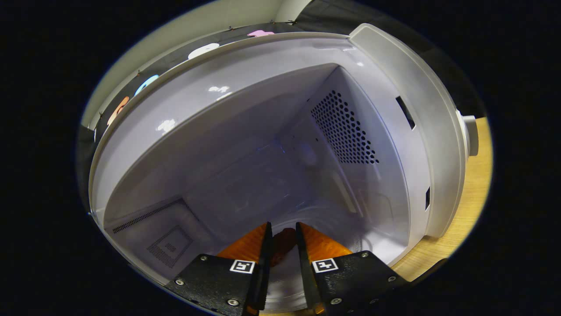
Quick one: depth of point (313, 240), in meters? 0.089 m
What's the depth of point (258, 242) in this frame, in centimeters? 9.1 cm
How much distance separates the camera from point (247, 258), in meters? 0.066 m
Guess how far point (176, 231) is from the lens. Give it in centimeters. 18.1 cm
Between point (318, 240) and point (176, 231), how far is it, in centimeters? 26.9 cm
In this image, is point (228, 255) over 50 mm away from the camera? Yes
